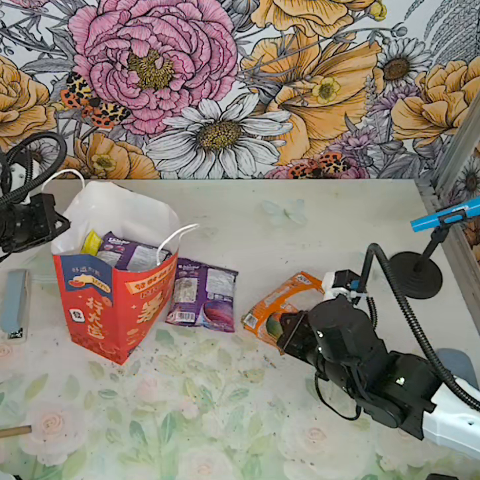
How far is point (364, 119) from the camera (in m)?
1.140
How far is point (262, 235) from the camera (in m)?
1.160
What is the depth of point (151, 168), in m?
1.252
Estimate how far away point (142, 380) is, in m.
0.920
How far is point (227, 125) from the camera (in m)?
1.151
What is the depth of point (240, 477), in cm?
81.7
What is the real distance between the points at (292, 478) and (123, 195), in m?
0.543
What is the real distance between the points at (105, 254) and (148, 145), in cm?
36.8
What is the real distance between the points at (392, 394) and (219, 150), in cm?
76.3
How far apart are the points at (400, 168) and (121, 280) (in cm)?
83.4
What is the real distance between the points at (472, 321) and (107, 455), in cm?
74.5
